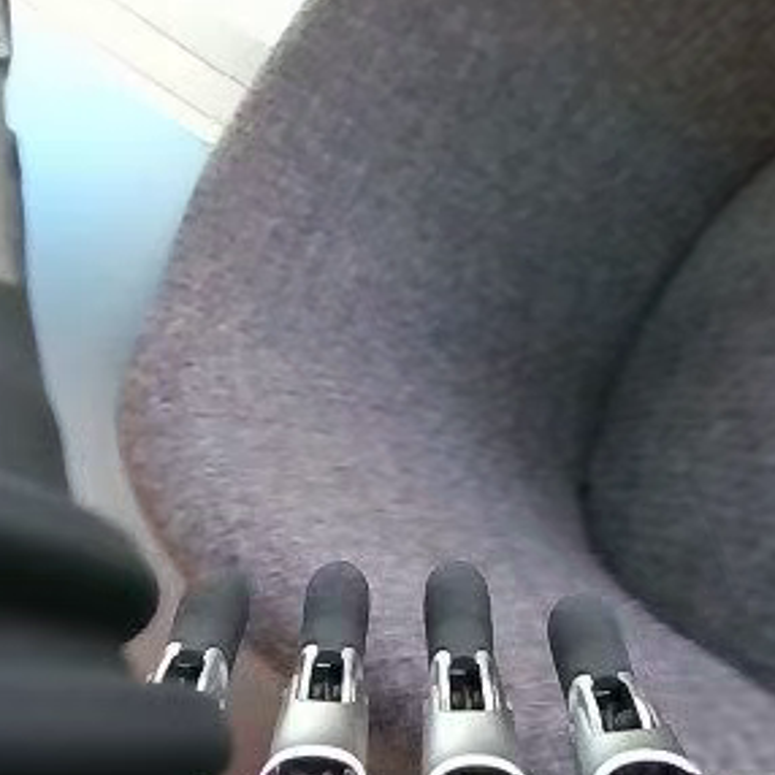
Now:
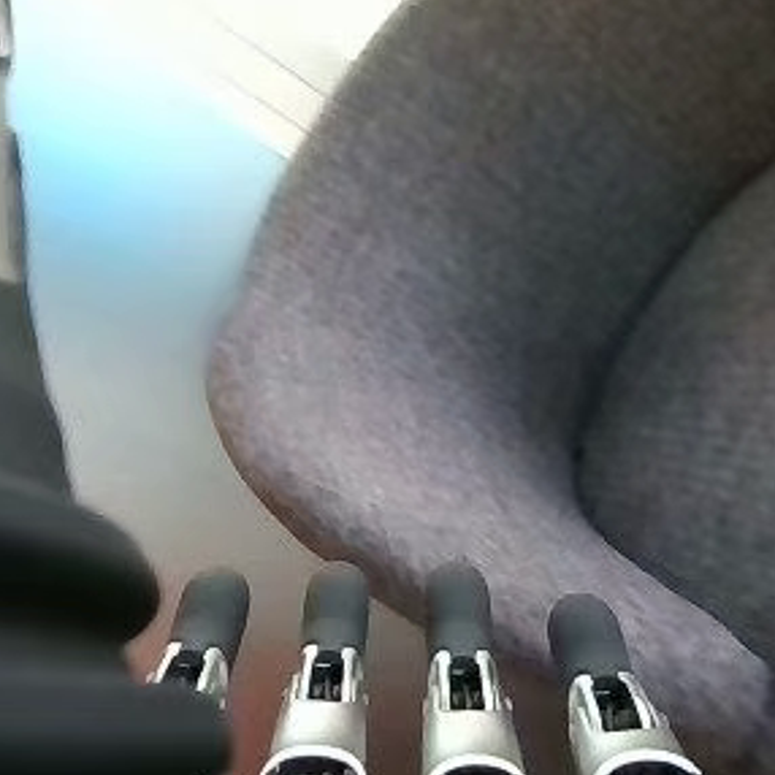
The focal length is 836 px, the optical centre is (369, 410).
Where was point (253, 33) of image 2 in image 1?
[167, 22]
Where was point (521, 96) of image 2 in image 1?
[498, 63]
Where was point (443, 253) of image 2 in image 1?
[411, 254]
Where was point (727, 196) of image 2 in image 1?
[742, 180]
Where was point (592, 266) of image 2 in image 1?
[587, 267]
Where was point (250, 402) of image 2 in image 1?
[180, 450]
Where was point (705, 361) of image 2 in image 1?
[751, 378]
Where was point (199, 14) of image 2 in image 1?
[104, 0]
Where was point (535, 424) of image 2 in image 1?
[533, 458]
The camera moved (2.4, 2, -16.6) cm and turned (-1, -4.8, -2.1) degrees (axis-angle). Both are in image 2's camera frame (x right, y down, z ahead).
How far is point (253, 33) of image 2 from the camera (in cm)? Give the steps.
Same point in image 1: (167, 22)
Lens distortion: too large to triangulate
Estimated depth ≈ 175.5 cm
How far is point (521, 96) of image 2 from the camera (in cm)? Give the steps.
Same point in image 1: (498, 63)
Lens distortion: small
Without the rotation = (498, 63) rotated by (1, 4.8, 2.1) degrees = (585, 46)
Parallax in x = 585 − 521 = 64 px
Pixels from centre = 585 − 369 = 216 px
Depth = (focal length × move right − pixels from centre × move ahead) / parallax = (836 × 2.4 − 216 × (-16.6)) / 64 = (2006.4 − (-3585.6)) / 64 = 5592 / 64 = 87.4 cm
